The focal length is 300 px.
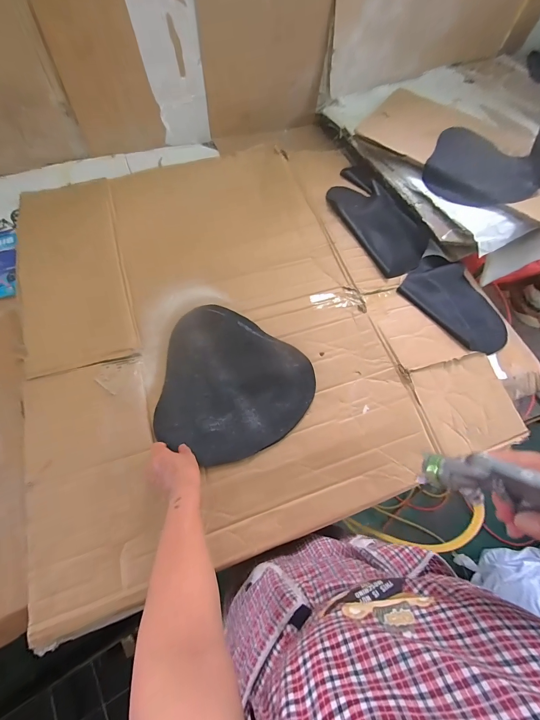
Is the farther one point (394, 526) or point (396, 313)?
point (394, 526)

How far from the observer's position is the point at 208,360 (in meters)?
0.670

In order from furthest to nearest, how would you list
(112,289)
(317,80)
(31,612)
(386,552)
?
(317,80)
(112,289)
(31,612)
(386,552)

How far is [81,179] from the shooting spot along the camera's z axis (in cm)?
90.3

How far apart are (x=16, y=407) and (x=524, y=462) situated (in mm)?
806

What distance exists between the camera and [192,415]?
2.020ft

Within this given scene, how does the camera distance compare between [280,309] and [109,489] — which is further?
[280,309]

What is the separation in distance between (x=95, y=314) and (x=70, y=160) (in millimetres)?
603

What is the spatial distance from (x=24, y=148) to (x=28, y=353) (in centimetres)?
67.8

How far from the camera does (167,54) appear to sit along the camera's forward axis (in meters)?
0.846

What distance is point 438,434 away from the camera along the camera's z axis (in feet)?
2.111

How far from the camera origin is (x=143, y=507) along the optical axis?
21.61 inches

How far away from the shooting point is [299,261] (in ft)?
2.634

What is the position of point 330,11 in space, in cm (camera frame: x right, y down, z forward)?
(17.7, -102.4, 87.3)

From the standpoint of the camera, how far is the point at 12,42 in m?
0.741

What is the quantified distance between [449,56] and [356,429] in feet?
4.792

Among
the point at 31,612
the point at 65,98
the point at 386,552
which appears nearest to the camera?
the point at 386,552

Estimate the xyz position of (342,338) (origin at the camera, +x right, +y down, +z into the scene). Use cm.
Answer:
(17.3, -5.1, 71.4)

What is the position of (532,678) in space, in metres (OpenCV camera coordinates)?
(0.173, 0.210, 0.196)

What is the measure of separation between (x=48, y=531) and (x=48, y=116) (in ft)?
3.528

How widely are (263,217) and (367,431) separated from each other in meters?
0.620

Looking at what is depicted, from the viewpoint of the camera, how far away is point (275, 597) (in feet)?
1.335

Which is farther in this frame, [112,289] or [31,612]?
[112,289]
